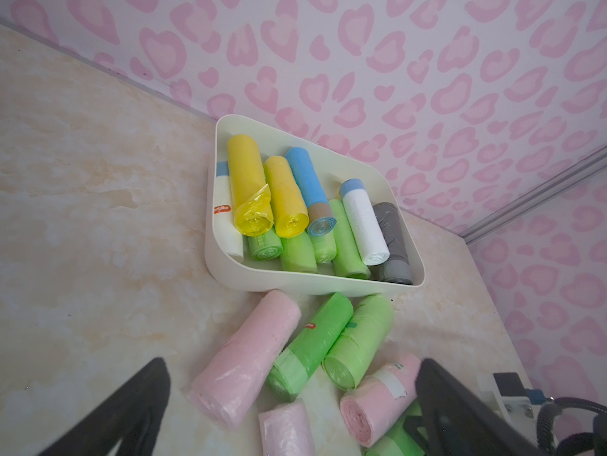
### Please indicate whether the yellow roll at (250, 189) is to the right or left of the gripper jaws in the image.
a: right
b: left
b: left

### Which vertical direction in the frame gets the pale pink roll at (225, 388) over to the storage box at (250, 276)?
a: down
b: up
b: up

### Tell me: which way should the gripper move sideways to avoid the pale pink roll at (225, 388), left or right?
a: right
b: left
a: right

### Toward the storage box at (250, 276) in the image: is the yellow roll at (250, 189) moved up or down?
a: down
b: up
a: down

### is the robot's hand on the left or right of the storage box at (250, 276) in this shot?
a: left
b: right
b: right

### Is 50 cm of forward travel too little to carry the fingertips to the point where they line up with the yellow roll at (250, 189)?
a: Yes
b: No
b: No

